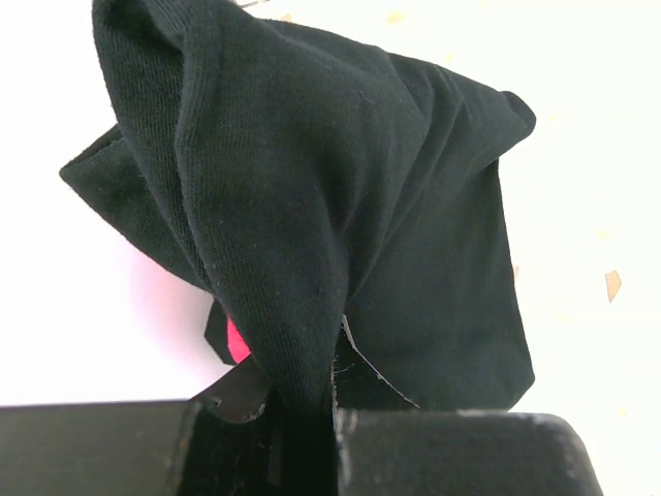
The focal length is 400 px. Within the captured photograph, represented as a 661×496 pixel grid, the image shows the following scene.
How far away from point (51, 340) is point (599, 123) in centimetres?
44.4

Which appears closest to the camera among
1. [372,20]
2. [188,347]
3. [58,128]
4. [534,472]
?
[534,472]

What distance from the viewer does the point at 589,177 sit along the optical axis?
311 mm

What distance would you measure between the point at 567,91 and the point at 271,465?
35.7 centimetres

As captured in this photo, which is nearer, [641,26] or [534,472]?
[534,472]

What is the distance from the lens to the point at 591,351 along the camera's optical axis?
0.319 meters

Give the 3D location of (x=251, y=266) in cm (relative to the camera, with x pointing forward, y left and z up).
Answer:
(8.2, 1.7, -0.3)

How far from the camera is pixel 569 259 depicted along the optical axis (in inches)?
12.64

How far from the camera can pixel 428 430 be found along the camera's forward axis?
1.28 inches

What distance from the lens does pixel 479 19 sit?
1.103 feet

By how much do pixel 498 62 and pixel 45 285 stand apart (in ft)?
1.287

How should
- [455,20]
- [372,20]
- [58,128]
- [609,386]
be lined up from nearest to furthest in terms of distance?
1. [58,128]
2. [609,386]
3. [455,20]
4. [372,20]

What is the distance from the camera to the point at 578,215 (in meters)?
0.316

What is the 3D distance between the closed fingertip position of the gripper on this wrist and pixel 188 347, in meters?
0.319

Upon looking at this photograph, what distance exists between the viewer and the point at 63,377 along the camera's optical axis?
301 millimetres

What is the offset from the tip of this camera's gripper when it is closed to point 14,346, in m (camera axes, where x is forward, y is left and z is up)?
(0.123, 0.212, -0.041)

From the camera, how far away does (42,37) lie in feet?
0.916

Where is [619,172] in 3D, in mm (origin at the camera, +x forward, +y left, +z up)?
(303, -215, 60)

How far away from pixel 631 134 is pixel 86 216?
42.2 cm

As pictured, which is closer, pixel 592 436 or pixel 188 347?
pixel 592 436

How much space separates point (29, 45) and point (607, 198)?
432 millimetres

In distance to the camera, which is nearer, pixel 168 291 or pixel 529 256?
pixel 529 256

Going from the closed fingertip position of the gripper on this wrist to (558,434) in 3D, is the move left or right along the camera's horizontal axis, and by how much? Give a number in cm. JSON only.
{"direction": "right", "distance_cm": 2.6}

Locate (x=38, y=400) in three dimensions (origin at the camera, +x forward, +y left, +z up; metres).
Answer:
(0.286, 0.215, -0.107)

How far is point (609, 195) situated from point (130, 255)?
39.7cm

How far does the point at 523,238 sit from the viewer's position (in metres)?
0.334

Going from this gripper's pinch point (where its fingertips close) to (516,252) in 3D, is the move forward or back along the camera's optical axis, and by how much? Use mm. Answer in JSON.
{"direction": "forward", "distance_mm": 189}
